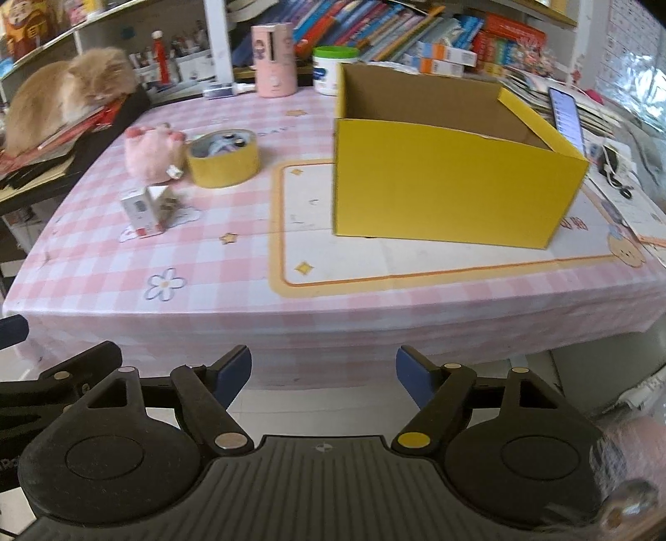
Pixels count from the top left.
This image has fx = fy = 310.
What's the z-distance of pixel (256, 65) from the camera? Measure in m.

Roughly 0.536 meters.

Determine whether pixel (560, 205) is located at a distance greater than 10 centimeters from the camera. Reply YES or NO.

YES

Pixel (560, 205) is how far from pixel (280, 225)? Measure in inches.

Close to 11.5 inches.

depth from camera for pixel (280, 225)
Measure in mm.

Roughly 314 millimeters from the viewpoint.

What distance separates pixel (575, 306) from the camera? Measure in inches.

Roughly 11.1 inches from the viewpoint.

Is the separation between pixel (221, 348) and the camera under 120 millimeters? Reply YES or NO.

NO

